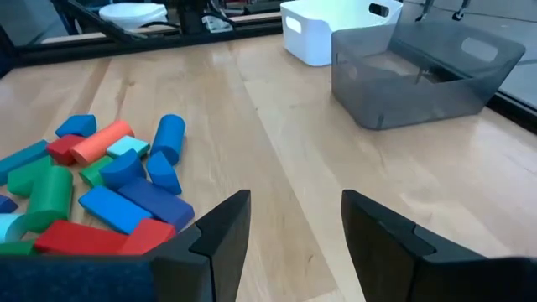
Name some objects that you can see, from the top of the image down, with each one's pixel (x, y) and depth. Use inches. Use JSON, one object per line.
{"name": "white plastic container", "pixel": [308, 25], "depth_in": 16.9}
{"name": "gray plastic bin", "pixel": [394, 113], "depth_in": 12.5}
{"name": "blue wooden block", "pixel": [84, 125], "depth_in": 13.2}
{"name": "blue wooden block", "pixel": [168, 140], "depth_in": 11.6}
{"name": "light blue block", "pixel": [125, 143], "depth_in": 12.1}
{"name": "orange wooden cylinder", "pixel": [94, 148], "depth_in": 11.7}
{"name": "red wooden block", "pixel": [59, 149], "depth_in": 11.7}
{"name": "blue wooden block", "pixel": [37, 150], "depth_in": 12.1}
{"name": "blue wooden block", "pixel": [127, 167], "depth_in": 10.3}
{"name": "blue wooden block", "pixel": [162, 174], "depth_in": 10.0}
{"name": "green wooden block", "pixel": [91, 175], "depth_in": 10.6}
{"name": "green wooden block", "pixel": [20, 180], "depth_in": 10.5}
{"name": "blue wooden block", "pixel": [164, 205], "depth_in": 9.6}
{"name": "blue wooden block", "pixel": [7, 205], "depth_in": 10.0}
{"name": "blue wooden block", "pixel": [122, 215], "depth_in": 9.4}
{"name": "light blue block", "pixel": [12, 226], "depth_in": 9.0}
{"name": "red wooden block", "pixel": [148, 233], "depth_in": 8.5}
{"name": "red wooden block", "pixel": [65, 237], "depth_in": 8.6}

